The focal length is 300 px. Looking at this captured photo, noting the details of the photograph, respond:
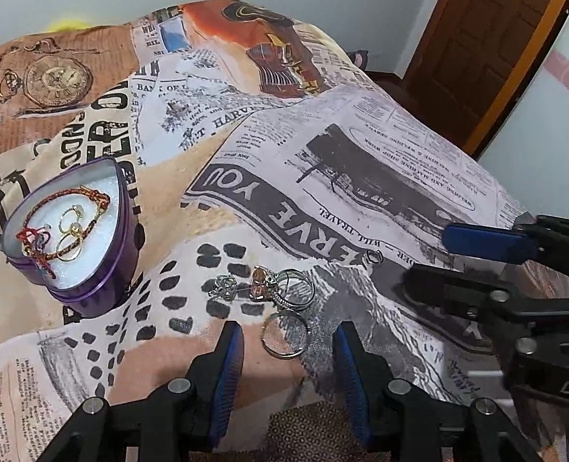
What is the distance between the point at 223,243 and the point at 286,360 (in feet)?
0.208

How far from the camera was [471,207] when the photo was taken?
8.69 inches

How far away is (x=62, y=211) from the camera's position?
15.5 cm

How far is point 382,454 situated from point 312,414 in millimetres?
31

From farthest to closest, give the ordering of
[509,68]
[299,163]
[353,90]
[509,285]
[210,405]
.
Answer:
1. [509,68]
2. [353,90]
3. [299,163]
4. [509,285]
5. [210,405]

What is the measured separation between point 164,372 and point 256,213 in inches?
3.60

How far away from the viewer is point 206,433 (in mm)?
60

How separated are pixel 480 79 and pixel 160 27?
169.3 cm

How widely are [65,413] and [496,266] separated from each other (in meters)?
0.278

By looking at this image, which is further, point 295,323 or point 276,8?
point 276,8

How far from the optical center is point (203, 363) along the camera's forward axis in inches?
3.38

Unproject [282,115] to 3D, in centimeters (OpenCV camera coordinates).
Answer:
(-0.2, -9.8, 23.9)

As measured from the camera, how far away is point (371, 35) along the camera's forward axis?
1.533 metres

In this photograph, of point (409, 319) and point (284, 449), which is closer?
point (284, 449)

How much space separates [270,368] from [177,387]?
0.045m

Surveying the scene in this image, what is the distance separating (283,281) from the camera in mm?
136

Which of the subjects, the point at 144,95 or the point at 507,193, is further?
the point at 144,95

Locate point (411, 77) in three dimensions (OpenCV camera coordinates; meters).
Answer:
(0.886, -1.110, 1.760)

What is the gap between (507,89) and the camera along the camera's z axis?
0.767 metres

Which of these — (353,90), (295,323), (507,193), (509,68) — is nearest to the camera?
(295,323)

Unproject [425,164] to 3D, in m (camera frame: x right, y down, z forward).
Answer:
(0.130, -0.064, 0.248)

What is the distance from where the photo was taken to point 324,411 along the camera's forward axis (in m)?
0.095

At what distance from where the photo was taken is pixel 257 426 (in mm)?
89
